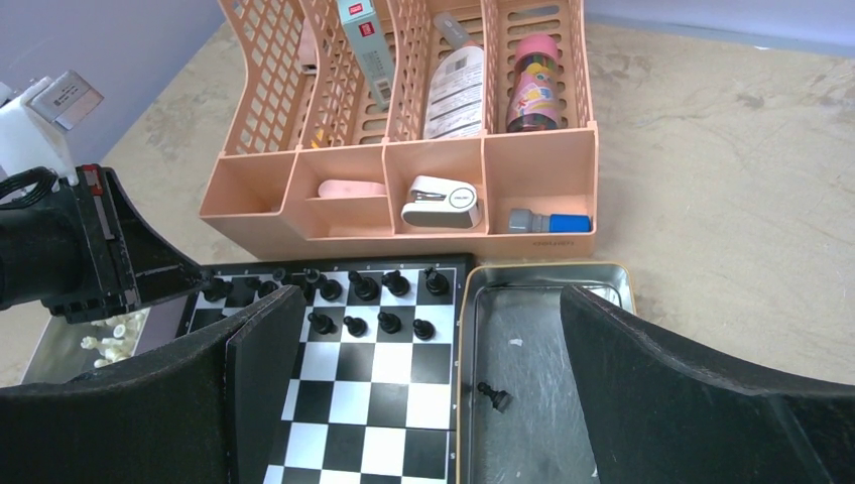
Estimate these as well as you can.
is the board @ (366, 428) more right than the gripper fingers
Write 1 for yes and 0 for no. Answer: 0
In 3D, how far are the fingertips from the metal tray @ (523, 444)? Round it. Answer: Approx. 21 centimeters.
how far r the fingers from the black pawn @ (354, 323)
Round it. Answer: Approx. 22 centimeters.
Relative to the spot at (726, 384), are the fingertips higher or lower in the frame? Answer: Higher.
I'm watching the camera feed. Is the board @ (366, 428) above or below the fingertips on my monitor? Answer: Below.
